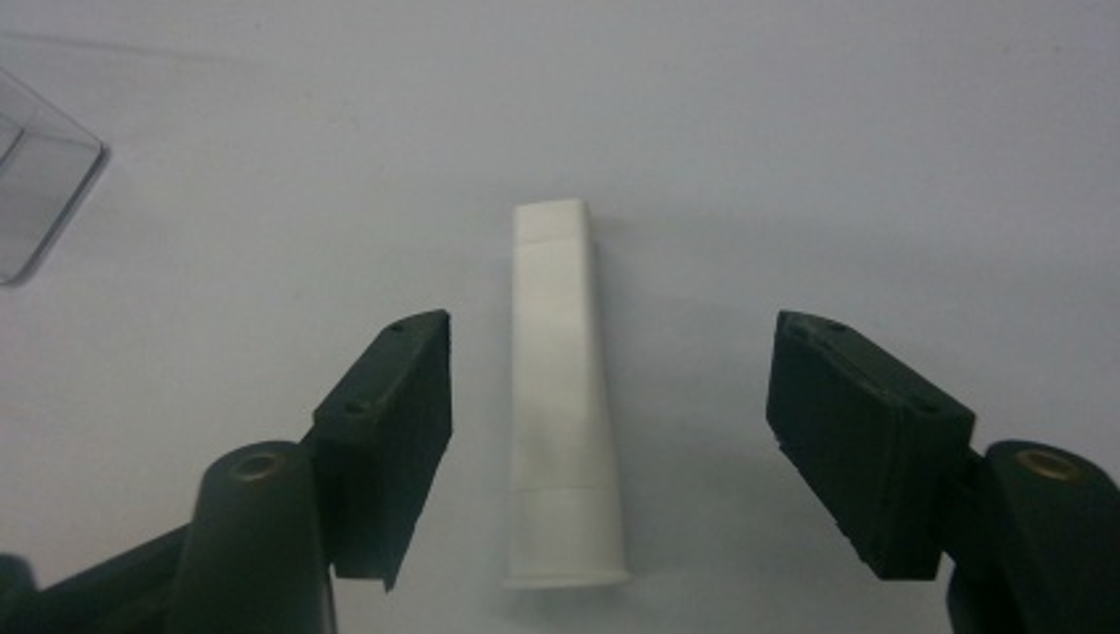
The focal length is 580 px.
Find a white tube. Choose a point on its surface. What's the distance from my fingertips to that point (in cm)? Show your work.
Where the fingertips would meet: pixel (604, 350), depth ≈ 11.2 cm
White tube: pixel (566, 508), depth ≈ 11.8 cm
Forward = object depth − fingertip depth = 11.8 − 11.2 = 0.6 cm
Right of the fingertips ≈ -0.7 cm
Down from the fingertips ≈ 3.3 cm
Straight-line distance = √(forward² + right² + down²) = √(0.6² + (-0.7)² + 3.3²) = 3.4 cm
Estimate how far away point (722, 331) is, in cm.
14.4
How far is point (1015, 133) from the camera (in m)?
0.15
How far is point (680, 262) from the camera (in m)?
0.15
